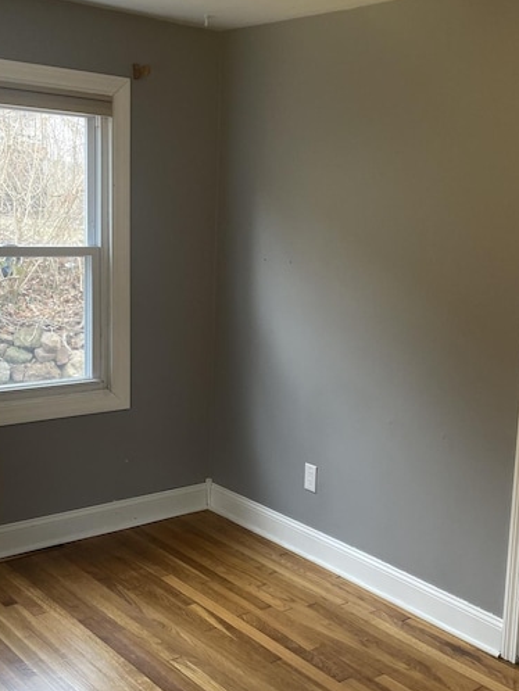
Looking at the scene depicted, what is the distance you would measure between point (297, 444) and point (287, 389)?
10.5 inches

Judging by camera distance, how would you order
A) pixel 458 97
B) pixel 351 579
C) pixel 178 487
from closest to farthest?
pixel 458 97, pixel 351 579, pixel 178 487

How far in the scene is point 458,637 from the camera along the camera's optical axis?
10.5 feet

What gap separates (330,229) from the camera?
367cm

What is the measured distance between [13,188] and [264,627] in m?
2.13

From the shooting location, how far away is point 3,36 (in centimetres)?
353

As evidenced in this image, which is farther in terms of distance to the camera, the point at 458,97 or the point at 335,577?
the point at 335,577

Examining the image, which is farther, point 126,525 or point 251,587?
point 126,525

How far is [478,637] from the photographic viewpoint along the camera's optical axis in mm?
3152

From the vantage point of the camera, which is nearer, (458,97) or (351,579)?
(458,97)

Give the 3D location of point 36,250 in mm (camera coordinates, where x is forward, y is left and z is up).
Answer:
(3772, 981, 418)

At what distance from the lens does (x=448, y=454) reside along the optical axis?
322 cm

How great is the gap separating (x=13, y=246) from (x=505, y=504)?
2.31 meters

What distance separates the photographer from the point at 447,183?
10.3ft

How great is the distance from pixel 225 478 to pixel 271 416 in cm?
53

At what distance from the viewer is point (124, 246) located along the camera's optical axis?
13.1 feet

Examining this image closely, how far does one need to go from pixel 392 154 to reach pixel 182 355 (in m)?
1.55

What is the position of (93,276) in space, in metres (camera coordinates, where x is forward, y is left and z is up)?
(3.97, 0.77, 0.32)

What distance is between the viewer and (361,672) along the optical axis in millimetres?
2947

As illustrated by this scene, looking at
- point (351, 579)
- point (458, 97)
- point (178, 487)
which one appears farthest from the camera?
point (178, 487)

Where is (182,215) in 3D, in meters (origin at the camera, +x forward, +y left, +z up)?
(4.19, 0.38, 0.64)

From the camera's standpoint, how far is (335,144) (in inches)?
142

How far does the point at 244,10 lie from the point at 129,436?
2042 millimetres
